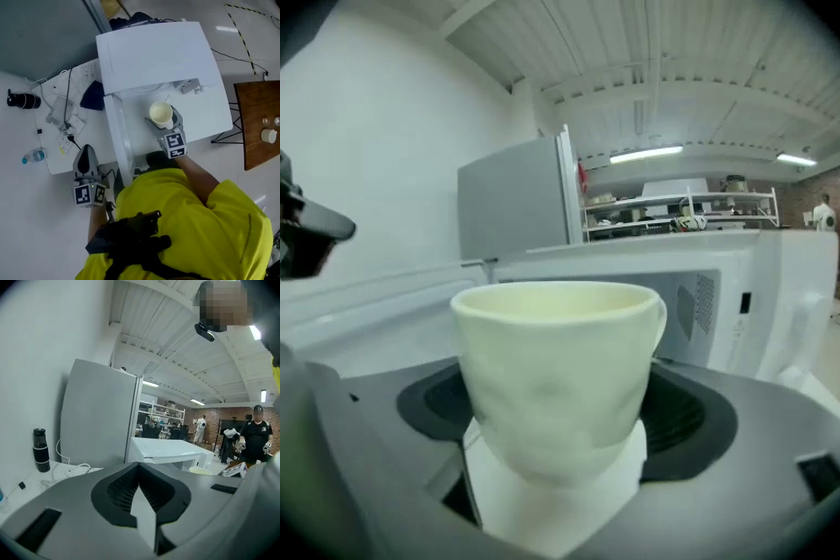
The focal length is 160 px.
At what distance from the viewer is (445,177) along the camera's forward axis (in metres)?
0.688

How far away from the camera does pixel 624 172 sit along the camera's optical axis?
8.775 feet

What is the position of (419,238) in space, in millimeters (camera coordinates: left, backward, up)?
(628, -594, 187)

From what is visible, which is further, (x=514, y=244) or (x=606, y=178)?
(x=606, y=178)

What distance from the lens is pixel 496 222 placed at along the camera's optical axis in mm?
637

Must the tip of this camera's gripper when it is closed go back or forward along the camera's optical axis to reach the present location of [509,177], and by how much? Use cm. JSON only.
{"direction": "forward", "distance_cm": 48.7}

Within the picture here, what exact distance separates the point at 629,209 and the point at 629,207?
43 mm

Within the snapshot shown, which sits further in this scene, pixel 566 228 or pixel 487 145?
pixel 487 145

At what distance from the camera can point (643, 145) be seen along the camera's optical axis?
2.245 meters

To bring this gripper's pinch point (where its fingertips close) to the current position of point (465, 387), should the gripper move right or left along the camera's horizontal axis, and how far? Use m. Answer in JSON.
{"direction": "left", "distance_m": 0.035}

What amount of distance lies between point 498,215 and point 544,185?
8.87 inches

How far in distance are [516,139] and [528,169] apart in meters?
0.983

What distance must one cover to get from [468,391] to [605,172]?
354.3cm

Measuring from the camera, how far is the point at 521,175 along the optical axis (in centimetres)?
58.3

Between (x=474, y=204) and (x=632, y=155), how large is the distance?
2660mm

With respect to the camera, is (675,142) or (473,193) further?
(675,142)

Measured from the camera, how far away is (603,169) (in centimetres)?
277.0

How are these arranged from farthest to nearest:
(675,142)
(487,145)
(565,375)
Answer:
(675,142)
(487,145)
(565,375)

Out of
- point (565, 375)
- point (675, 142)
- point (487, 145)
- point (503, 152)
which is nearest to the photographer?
point (565, 375)

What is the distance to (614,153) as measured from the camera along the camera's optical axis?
8.447 ft

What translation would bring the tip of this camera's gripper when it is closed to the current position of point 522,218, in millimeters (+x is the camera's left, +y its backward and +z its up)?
(134, -503, 292)

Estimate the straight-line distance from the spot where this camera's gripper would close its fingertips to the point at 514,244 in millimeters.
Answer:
588

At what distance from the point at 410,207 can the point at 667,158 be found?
3.790m

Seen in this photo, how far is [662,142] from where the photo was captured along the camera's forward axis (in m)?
2.100

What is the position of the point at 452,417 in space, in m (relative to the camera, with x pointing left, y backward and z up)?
(0.046, -0.052, -0.060)

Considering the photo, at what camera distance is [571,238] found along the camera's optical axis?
0.578 m

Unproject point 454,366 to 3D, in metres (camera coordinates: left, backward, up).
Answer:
(0.046, -0.061, -0.038)
